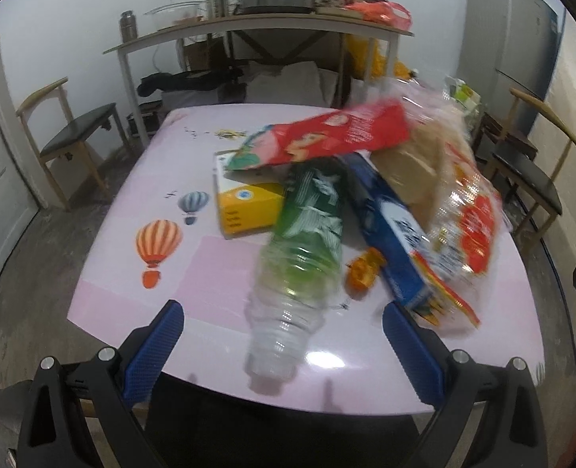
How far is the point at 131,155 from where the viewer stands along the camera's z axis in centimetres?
117.6

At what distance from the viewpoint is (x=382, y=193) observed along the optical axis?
9.74 inches

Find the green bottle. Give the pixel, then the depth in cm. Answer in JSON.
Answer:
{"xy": [300, 264], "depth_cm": 17.3}

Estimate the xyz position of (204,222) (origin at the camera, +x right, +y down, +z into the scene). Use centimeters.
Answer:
(-9.9, -1.4, 27.8)

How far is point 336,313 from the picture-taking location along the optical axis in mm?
208

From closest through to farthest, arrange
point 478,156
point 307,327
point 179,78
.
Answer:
point 307,327 < point 179,78 < point 478,156

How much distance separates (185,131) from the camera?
0.45 m

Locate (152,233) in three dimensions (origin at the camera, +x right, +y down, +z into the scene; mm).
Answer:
(-162, -1, 263)

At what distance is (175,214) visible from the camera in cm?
28.6

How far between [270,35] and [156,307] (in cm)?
181.3

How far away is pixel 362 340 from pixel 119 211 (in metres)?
0.34

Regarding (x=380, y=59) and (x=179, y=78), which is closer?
(x=179, y=78)

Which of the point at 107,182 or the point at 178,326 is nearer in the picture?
the point at 178,326

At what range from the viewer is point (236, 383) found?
0.537ft

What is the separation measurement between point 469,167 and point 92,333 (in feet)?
1.34

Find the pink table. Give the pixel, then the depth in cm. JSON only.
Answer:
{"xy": [129, 216], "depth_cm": 28.2}

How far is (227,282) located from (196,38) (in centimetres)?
180.5

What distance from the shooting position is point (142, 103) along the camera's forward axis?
4.572 ft

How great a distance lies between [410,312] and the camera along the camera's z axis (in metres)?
0.21
